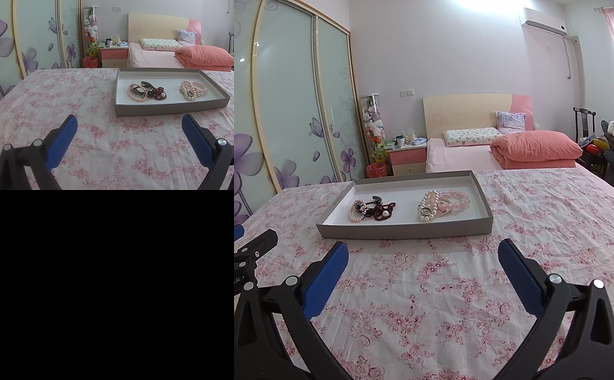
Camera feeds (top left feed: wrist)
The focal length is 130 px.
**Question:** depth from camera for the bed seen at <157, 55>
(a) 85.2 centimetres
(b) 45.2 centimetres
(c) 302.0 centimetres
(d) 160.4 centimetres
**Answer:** d

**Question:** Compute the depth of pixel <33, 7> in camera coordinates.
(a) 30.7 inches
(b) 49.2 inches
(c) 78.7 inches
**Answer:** a

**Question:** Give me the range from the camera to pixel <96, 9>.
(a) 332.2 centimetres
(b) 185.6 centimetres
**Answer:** b

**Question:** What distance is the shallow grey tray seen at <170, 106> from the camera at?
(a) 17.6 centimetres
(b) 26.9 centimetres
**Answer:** b

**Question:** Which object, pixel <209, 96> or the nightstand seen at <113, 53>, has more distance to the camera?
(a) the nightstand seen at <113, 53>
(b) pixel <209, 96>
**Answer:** a

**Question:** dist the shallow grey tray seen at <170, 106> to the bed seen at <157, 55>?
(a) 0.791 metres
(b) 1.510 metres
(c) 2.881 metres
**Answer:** b

